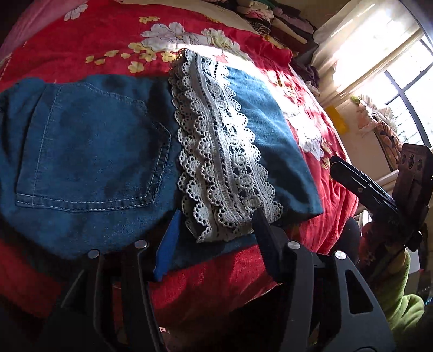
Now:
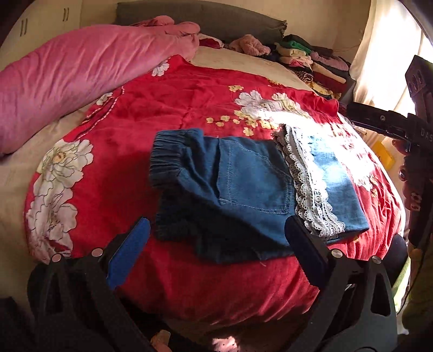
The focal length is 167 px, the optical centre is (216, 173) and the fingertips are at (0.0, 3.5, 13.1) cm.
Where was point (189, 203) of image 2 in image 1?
out of view
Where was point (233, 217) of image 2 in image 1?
[25, 233]
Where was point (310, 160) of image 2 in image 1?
[223, 98]
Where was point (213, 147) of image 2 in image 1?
[33, 102]
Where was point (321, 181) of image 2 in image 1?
[246, 131]
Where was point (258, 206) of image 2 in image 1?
[87, 198]
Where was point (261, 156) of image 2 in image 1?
[132, 101]
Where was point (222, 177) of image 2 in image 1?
[30, 151]
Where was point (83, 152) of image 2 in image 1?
out of view
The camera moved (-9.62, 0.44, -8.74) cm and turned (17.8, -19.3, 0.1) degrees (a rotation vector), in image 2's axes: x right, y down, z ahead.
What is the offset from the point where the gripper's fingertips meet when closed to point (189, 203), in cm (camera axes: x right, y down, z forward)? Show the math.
Same point in image 1: out of view, so can't triangulate
Depth by eye: about 15.4 cm
Right of the camera = (x - centre x) * depth / focal length = (189 - 216) * 15.4 / 167 = -2.5 cm
Down from the camera = (y - centre y) * depth / focal length = (203 - 173) * 15.4 / 167 = 2.8 cm
From the fingertips = (right, down, depth) - fingertips = (-2.5, 2.8, 15.4) - (0.0, 3.5, 13.1) = (-2.5, -0.7, 2.3) cm
Between the fingers? no
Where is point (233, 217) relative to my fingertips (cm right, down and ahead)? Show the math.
Same point in image 1: (25, 233)
Lens distortion: too large to triangulate
Depth by eye: about 14.4 cm
Right of the camera: about 1.6 cm
Down from the camera: about 3.9 cm
From the fingertips = (right, down, depth) - fingertips = (1.6, 3.9, 14.4) - (0.0, 3.5, 13.1) = (1.6, 0.4, 1.3) cm
Between the fingers? maybe
